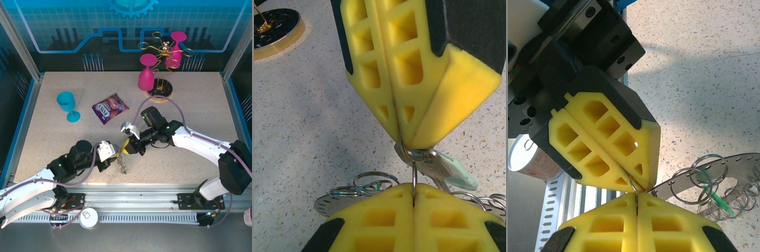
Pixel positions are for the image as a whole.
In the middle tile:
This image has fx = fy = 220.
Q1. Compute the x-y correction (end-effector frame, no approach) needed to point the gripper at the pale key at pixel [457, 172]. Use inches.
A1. Right by 0.7 in; up by 0.5 in.

